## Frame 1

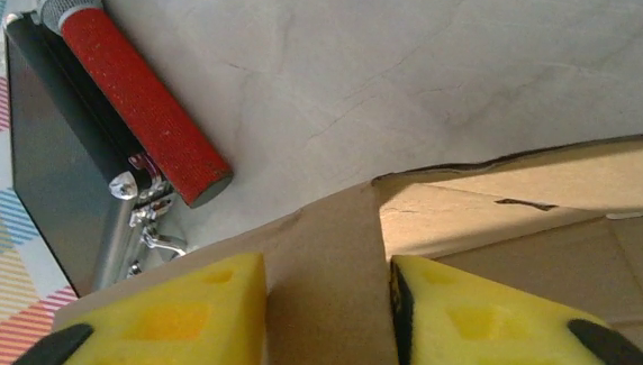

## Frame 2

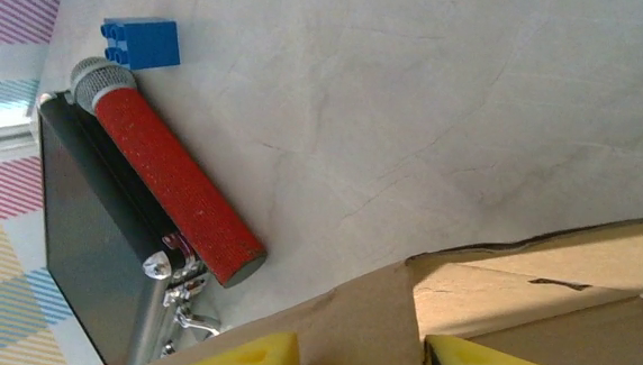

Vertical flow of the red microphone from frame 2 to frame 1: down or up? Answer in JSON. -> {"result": "up"}
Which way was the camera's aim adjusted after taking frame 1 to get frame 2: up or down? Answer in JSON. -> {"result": "up"}
